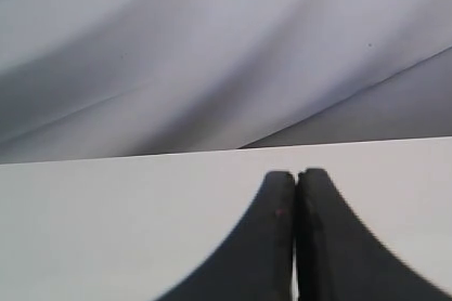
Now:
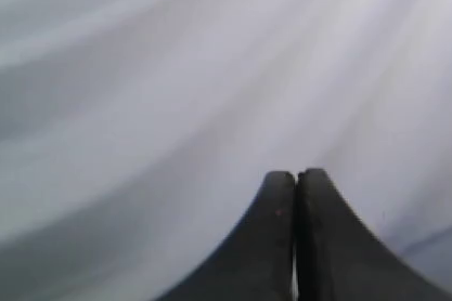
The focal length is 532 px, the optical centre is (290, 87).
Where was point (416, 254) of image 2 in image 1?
[400, 82]
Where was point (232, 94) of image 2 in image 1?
out of view
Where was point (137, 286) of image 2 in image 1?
[128, 114]
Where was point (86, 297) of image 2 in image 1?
[79, 125]
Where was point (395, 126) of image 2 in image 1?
out of view
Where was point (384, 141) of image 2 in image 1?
out of view
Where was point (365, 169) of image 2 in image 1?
out of view
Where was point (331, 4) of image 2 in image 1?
out of view
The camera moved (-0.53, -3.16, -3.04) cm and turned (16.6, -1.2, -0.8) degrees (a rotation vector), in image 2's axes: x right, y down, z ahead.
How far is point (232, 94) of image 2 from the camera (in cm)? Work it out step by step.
Match in image 1: out of view, so can't triangulate
Depth ~ 95.2 cm
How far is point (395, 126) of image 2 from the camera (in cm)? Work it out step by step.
Match in image 1: out of view, so can't triangulate
Depth ~ 97.2 cm
